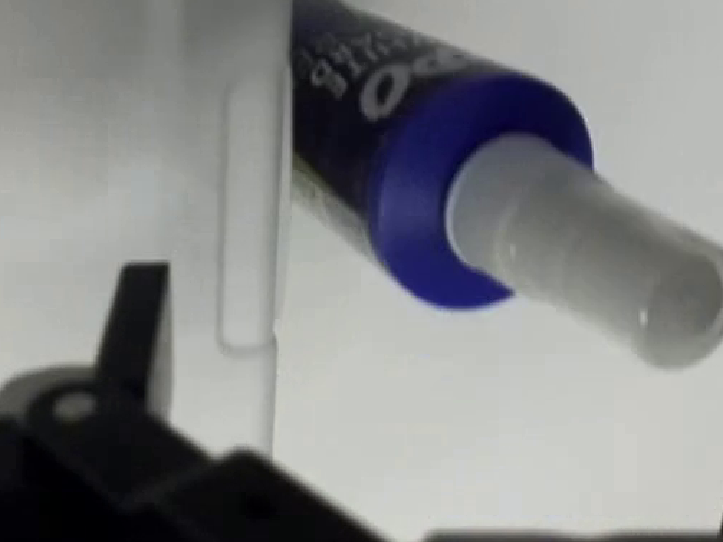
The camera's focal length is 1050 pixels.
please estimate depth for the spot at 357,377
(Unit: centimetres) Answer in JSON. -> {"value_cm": 39.9}
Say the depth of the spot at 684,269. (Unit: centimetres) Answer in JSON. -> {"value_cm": 16.9}
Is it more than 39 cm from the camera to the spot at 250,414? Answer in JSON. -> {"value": false}
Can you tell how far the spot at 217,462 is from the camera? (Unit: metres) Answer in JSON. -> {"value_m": 0.099}
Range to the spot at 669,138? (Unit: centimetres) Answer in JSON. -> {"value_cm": 42.4}
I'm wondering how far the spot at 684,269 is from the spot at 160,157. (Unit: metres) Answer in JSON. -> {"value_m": 0.091}
